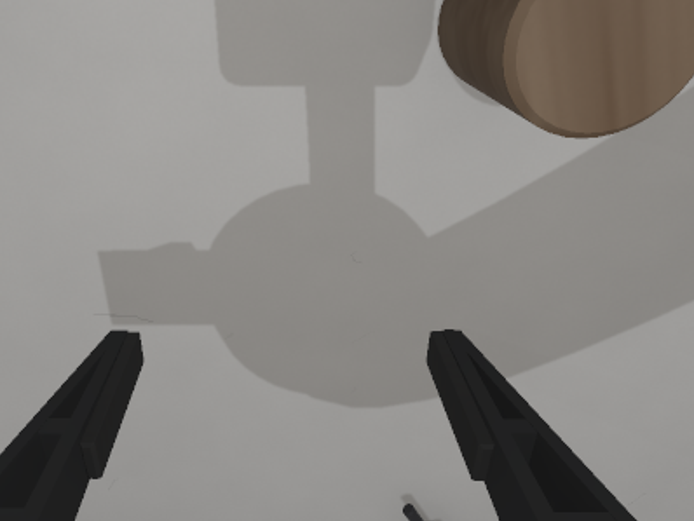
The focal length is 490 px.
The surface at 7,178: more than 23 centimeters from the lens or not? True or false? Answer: false
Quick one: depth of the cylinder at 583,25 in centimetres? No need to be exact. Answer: 7 centimeters
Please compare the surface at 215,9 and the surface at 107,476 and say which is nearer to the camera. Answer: the surface at 215,9
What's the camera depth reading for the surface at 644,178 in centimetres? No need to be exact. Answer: 13 centimeters
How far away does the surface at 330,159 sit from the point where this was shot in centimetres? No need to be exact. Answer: 12 centimeters
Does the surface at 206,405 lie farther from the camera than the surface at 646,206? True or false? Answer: true
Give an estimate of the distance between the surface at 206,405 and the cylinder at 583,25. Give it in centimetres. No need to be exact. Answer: 14 centimeters
